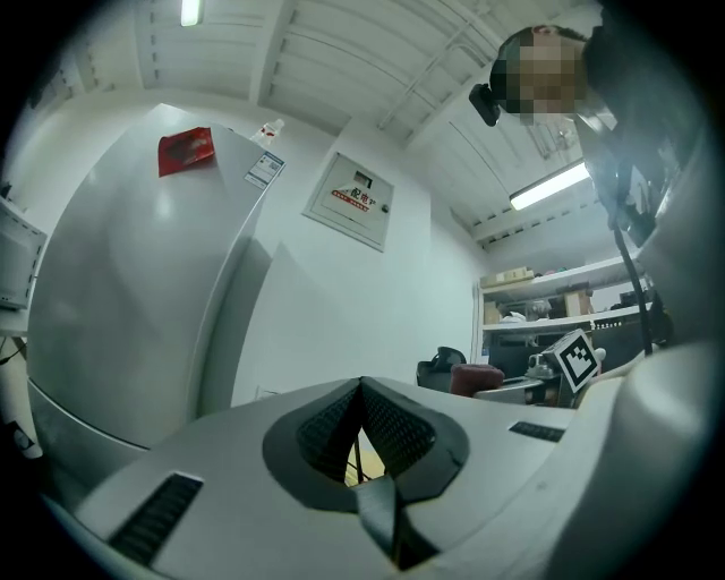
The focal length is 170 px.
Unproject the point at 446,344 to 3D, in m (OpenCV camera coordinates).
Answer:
(0.780, 0.505, 1.425)

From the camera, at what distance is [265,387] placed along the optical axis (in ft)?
1.853

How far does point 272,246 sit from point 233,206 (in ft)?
1.480

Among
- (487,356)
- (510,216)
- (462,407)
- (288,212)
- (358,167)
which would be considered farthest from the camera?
(510,216)

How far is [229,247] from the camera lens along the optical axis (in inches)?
13.05

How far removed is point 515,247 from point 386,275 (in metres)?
2.418

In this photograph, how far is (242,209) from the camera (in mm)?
352

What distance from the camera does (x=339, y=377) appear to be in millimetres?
716

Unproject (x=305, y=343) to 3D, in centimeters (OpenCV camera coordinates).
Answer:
(-23.3, 22.6, 67.6)

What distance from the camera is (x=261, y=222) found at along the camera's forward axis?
748mm

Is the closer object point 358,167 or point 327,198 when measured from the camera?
point 327,198

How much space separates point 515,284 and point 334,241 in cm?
185.3

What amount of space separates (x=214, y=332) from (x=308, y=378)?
0.483m

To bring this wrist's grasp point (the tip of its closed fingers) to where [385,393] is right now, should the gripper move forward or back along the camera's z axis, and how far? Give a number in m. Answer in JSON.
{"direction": "back", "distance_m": 0.027}

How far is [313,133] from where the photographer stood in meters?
1.157

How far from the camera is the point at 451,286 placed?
1.610 metres

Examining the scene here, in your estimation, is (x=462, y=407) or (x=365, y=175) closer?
(x=462, y=407)

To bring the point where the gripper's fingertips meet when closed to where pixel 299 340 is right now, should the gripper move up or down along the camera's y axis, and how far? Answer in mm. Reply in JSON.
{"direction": "down", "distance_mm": 156}

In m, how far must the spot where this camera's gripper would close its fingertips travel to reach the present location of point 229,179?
0.529

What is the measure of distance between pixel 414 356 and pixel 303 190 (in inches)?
43.80

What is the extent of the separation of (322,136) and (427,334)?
1943 millimetres

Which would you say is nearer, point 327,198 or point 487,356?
point 327,198

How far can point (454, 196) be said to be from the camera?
1.816 metres

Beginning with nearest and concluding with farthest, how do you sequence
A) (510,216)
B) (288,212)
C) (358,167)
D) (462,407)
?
(462,407) < (288,212) < (358,167) < (510,216)

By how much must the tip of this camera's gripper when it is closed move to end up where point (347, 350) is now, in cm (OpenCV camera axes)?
(-7.3, 22.7, 64.8)

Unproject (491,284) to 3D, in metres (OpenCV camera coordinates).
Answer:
(1.440, -0.054, 1.633)

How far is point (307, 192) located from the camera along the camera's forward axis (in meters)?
0.798
